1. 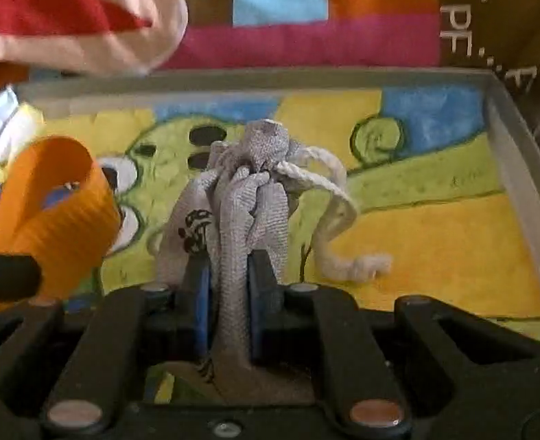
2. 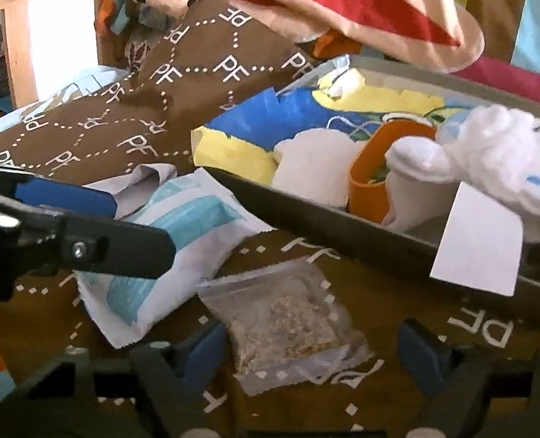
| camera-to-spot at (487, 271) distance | 0.121 m |
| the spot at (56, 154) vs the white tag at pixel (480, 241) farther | The spot at (56, 154) |
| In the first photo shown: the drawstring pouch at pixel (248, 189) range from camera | 0.138 m |
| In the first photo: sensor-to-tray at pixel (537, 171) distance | 0.219 m |
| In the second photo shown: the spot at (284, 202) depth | 0.225 m |
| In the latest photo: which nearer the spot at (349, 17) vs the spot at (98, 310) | The spot at (98, 310) |
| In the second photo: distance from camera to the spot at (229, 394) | 0.152 m |
